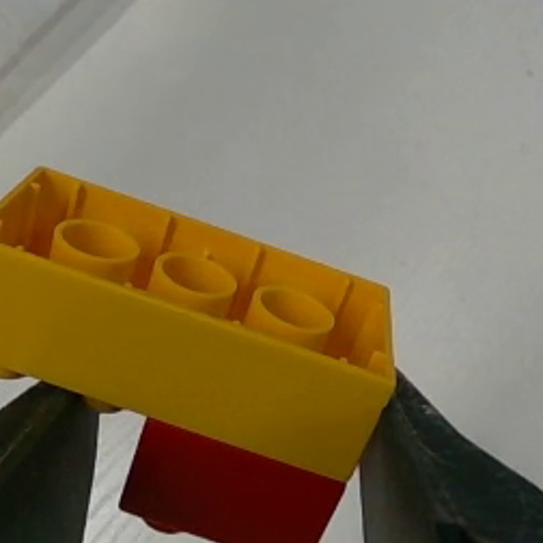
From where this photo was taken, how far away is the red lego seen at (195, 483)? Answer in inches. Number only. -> 5.1
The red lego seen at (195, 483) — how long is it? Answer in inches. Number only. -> 1.2
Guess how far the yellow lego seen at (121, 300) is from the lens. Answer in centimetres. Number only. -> 11.4
